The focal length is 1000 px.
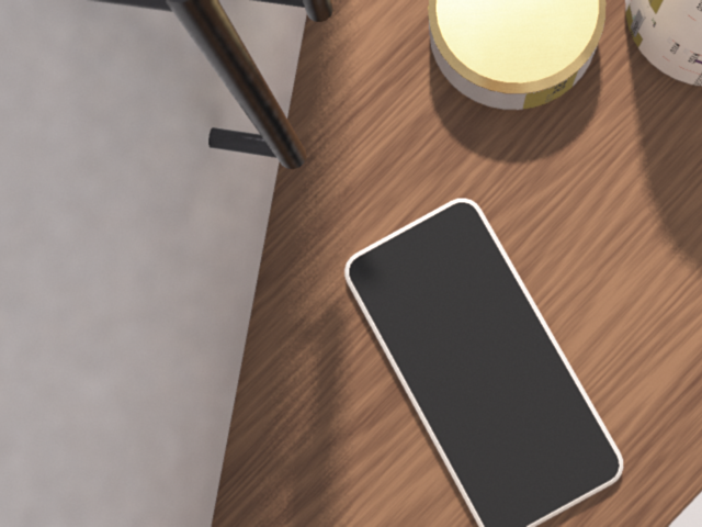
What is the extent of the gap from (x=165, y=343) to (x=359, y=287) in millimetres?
147

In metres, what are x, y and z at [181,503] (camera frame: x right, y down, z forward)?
(-0.072, 0.101, 0.426)

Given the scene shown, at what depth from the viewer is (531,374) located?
0.48 m

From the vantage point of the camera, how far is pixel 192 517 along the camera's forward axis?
1.473ft

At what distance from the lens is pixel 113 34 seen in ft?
0.90

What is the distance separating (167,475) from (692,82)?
0.31 m

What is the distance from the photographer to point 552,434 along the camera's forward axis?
474 millimetres

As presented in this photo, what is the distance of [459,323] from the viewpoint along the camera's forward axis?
1.592 feet

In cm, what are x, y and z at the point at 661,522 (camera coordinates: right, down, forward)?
(14.7, 12.2, 47.1)

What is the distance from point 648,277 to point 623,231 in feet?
0.08

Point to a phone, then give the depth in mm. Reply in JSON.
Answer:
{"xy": [483, 369], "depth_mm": 481}

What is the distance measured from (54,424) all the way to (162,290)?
8.6 cm

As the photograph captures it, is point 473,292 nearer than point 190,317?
No

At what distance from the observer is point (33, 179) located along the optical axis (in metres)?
0.24

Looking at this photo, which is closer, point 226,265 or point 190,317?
point 190,317

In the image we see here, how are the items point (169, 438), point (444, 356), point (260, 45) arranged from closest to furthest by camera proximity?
point (169, 438)
point (260, 45)
point (444, 356)

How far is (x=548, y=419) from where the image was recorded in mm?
475

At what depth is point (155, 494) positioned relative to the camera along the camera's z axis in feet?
1.26
